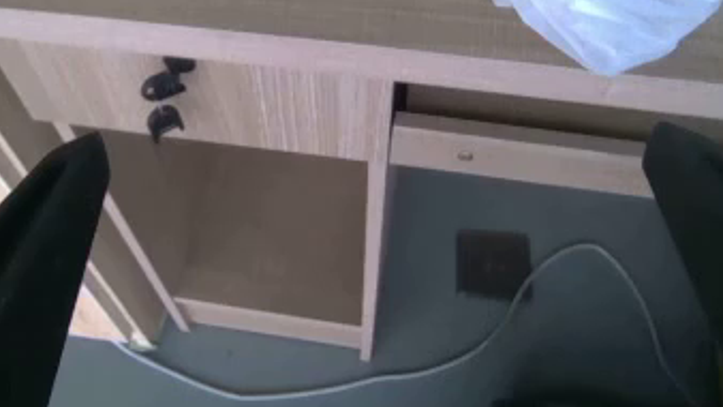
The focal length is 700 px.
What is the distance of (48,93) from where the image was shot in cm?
50.6

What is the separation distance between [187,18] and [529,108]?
0.233 metres

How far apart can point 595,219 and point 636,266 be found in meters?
0.094

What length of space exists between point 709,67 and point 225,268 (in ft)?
2.261

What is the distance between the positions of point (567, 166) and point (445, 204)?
0.635 metres

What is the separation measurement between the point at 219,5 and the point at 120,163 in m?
0.336

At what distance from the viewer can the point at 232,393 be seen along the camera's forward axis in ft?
3.272

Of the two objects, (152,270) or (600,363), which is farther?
(600,363)

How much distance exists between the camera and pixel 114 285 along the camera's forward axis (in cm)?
83.7

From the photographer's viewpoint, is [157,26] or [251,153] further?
[251,153]

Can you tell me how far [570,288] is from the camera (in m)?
1.091

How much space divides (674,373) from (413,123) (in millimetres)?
741

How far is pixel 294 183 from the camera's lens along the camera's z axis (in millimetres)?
1019

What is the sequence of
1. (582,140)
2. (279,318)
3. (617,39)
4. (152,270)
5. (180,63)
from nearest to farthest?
(617,39) < (180,63) < (582,140) < (152,270) < (279,318)

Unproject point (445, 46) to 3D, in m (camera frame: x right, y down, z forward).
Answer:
(0.049, -0.091, 0.408)

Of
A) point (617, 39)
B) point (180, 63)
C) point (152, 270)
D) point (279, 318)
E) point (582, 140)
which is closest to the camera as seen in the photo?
point (617, 39)

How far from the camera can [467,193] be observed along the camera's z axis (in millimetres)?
1172

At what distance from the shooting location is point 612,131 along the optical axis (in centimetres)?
50.3

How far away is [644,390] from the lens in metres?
1.023

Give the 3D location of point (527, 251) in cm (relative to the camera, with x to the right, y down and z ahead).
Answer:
(25.7, 7.4, 111.8)

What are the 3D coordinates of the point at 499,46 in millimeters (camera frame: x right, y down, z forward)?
(79, -91, 410)

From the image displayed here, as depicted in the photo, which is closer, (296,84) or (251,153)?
(296,84)

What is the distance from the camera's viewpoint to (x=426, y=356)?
103.2 centimetres
